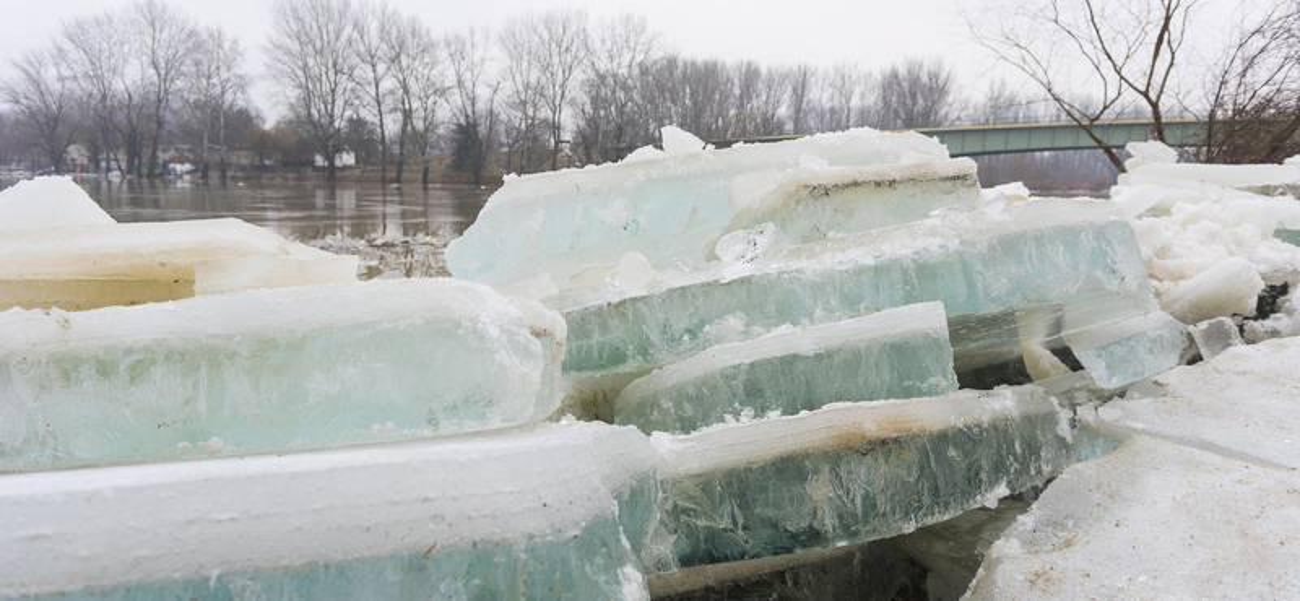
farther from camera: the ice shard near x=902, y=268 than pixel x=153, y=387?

Yes.

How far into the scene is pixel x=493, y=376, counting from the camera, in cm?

188 centimeters.

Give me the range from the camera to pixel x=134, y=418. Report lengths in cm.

186 centimeters.

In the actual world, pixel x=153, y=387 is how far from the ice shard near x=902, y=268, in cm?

173 centimeters.

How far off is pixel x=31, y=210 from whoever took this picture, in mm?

2256 millimeters.

